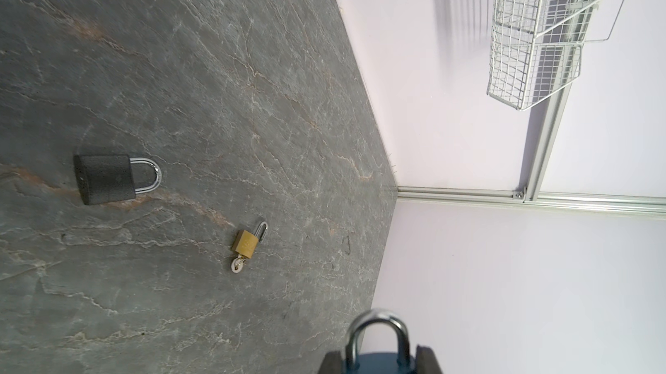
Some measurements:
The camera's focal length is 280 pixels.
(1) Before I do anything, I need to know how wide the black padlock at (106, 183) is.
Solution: My estimate is 0.031 m.
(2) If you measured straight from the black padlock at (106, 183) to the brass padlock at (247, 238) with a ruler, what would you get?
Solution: Roughly 0.141 m in a straight line.
